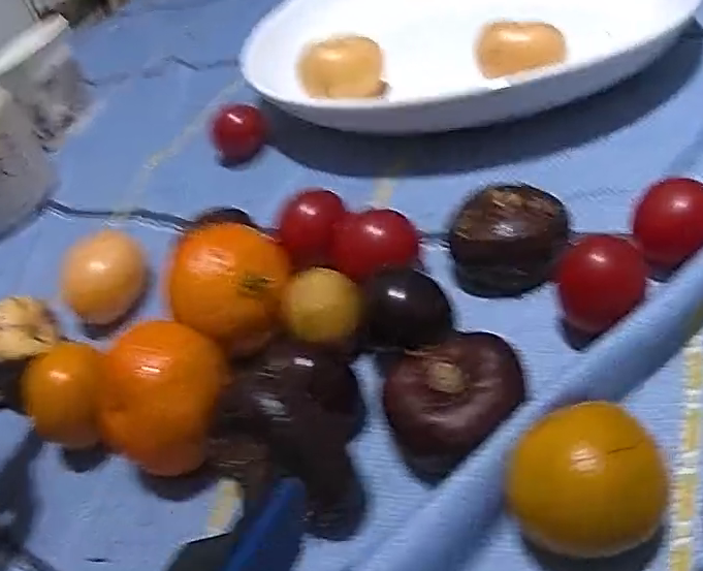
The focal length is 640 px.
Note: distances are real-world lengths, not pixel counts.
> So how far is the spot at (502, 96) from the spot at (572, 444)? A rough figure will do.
16 cm.
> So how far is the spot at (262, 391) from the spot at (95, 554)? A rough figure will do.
10 cm.
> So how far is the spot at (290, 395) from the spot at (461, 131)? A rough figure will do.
17 cm.
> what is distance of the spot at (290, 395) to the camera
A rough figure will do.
16 cm.
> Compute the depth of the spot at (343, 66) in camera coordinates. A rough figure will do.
30 cm.
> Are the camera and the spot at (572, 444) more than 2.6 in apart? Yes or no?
Yes.
